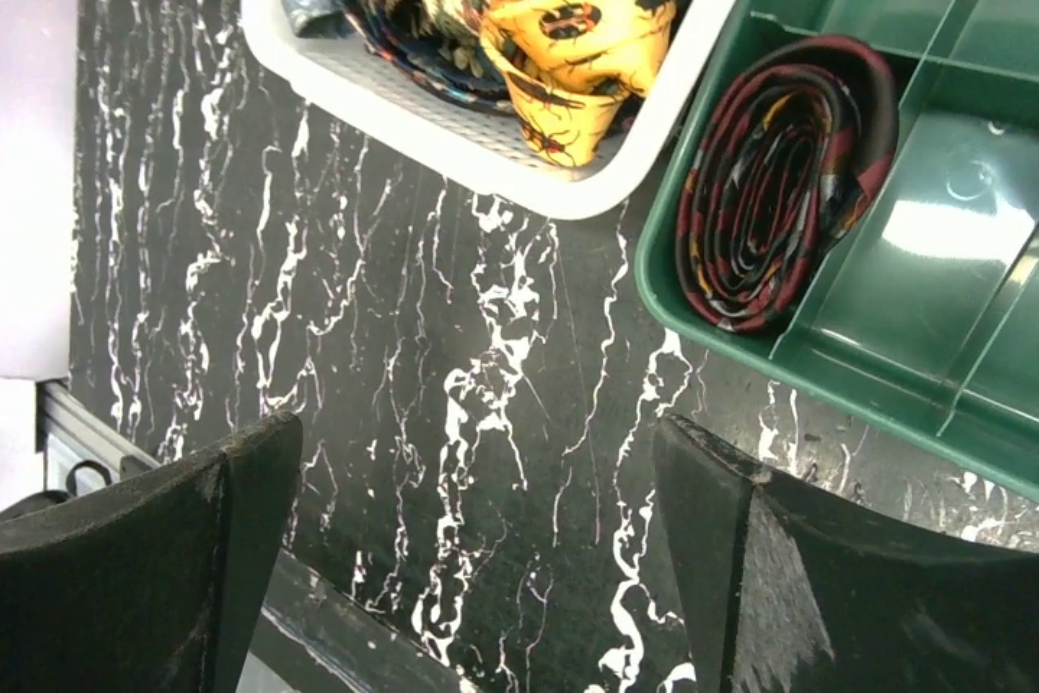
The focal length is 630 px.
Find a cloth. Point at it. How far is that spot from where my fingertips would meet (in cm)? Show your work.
Where the fingertips would meet: at (472, 427), depth ≈ 14.9 cm
Cloth: at (787, 173), depth ≈ 26.0 cm
Ahead = object depth − fingertip depth = 26.0 − 14.9 = 11.1 cm
Right of the fingertips ≈ 12.5 cm
Down from the fingertips ≈ -9.2 cm
Total distance = √(ahead² + right² + down²) = √(11.1² + 12.5² + (-9.2)²) = 19.1 cm
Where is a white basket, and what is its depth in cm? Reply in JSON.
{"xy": [465, 143], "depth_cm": 27.4}
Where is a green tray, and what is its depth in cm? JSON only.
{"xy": [948, 335], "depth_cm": 26.4}
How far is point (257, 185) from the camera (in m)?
0.52
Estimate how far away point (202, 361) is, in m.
0.58
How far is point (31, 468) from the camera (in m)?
0.80
